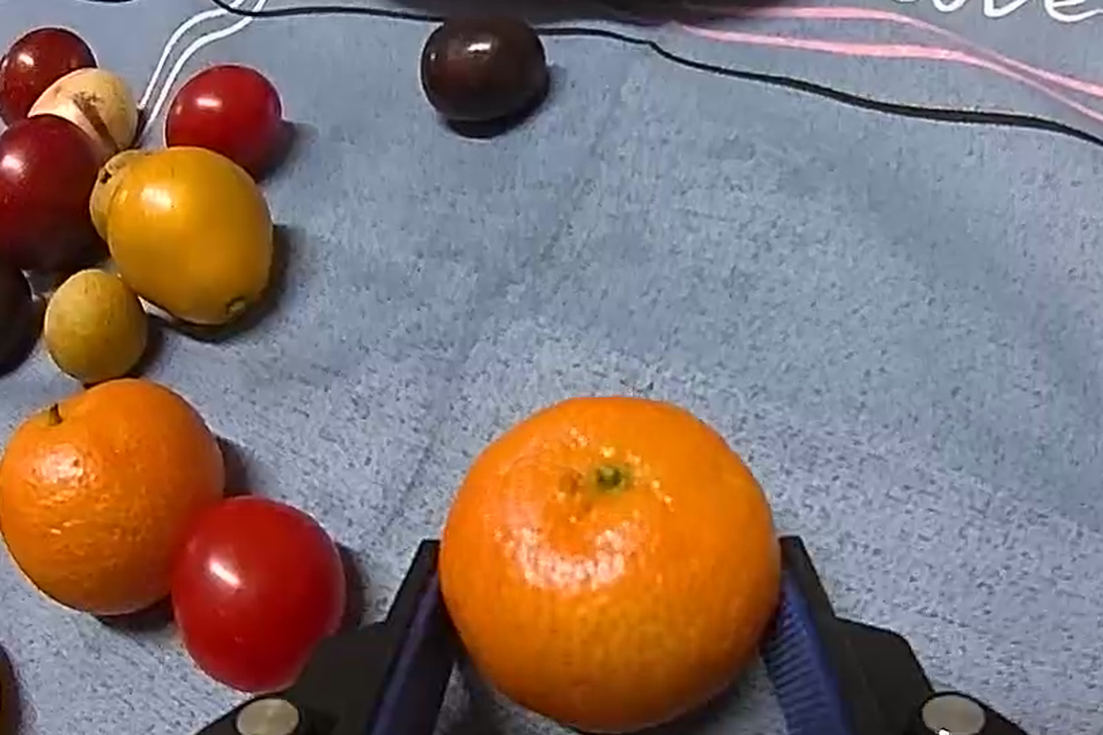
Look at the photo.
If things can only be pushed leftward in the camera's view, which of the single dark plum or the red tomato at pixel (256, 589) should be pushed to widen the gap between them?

the red tomato

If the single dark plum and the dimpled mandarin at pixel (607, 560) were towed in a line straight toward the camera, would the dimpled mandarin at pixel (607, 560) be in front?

yes

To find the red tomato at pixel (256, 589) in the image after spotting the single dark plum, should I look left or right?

left

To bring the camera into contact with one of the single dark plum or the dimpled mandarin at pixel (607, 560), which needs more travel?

the single dark plum

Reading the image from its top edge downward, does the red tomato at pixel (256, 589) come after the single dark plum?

yes

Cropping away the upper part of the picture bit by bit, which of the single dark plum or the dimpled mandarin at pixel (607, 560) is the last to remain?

the dimpled mandarin

